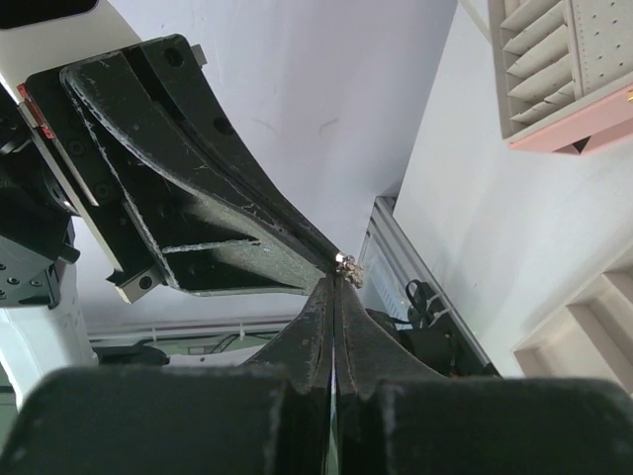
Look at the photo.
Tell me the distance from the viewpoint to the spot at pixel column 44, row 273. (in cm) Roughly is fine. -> Approximately 26 cm.
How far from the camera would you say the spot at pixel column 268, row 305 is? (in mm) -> I'd say 859 mm.
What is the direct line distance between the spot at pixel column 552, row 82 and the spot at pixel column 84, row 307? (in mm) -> roughly 773 mm
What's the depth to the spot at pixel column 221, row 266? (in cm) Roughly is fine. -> It's 19 cm away.
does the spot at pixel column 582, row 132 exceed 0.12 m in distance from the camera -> yes
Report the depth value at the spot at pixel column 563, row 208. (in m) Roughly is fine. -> Somewhere near 0.37 m.
